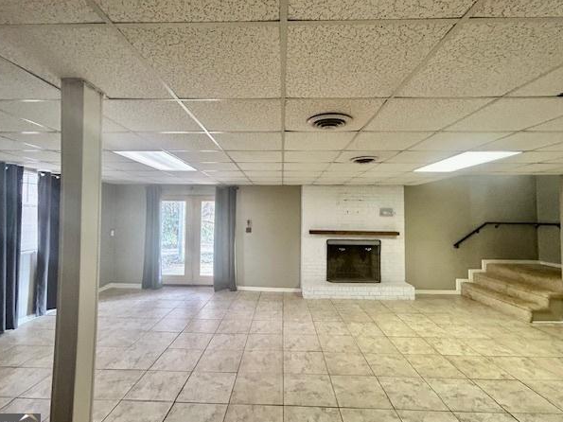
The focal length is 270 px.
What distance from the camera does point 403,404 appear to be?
97.6 inches

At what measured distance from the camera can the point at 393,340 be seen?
3.78 m

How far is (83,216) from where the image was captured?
4.42 ft

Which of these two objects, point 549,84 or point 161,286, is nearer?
point 549,84

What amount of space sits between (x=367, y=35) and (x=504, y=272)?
654cm

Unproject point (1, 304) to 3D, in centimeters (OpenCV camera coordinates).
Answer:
(-393, 130, 373)

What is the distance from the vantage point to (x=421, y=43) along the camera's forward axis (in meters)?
1.08

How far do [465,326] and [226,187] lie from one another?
507 cm

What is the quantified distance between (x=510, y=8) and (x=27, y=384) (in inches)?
172

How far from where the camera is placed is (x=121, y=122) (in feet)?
6.56

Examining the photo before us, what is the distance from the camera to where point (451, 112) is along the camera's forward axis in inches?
71.1

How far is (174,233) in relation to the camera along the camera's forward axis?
21.3 feet

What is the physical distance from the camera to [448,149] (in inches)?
111

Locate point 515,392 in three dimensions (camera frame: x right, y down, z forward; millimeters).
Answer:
(2251, 1748, 2693)

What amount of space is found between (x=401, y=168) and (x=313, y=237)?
2657mm

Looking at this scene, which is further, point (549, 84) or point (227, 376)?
point (227, 376)

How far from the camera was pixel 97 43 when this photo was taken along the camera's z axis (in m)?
1.07

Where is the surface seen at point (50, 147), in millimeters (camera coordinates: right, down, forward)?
(-2422, -669, 2787)

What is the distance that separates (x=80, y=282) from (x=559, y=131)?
3.51m

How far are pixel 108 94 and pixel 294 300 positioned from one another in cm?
492

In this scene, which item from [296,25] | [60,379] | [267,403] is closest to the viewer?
[296,25]

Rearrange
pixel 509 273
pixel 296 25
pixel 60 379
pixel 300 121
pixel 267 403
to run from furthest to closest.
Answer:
1. pixel 509 273
2. pixel 267 403
3. pixel 300 121
4. pixel 60 379
5. pixel 296 25

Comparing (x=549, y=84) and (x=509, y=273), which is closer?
(x=549, y=84)
